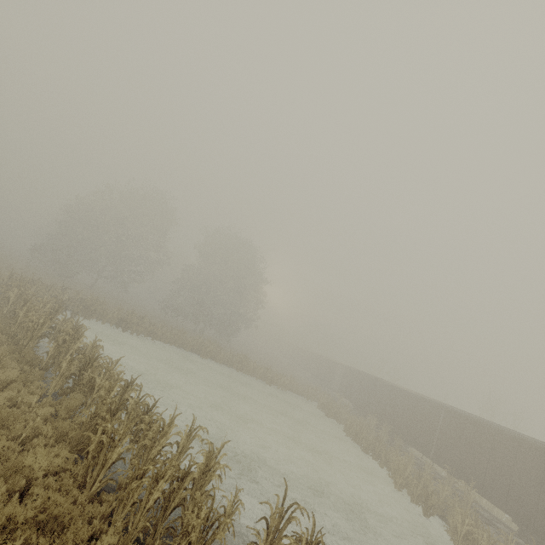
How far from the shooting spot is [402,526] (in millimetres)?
12188

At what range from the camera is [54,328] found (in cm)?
1410

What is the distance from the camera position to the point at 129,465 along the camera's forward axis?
760 cm

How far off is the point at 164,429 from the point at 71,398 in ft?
11.6

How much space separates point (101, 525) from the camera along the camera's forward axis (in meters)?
5.44

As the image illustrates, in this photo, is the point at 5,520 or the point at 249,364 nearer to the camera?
the point at 5,520

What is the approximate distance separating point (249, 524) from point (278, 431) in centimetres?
1060

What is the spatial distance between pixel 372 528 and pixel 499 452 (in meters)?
9.16

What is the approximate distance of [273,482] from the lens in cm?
1091

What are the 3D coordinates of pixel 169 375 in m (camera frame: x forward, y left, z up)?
(19.41, 7.31, -7.31)

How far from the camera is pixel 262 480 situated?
34.9ft

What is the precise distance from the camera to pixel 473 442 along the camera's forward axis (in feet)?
53.6

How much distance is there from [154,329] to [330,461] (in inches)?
774

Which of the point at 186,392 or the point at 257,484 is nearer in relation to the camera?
the point at 257,484

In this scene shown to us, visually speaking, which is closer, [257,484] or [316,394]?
[257,484]

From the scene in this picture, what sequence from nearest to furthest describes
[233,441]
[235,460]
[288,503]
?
1. [288,503]
2. [235,460]
3. [233,441]

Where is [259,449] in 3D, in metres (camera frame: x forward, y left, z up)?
(13.57, 0.66, -8.80)

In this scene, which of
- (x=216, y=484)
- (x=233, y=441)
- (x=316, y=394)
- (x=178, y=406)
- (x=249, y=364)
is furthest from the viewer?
(x=316, y=394)

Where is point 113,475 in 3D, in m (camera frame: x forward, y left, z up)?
(7.24, 4.22, -5.40)
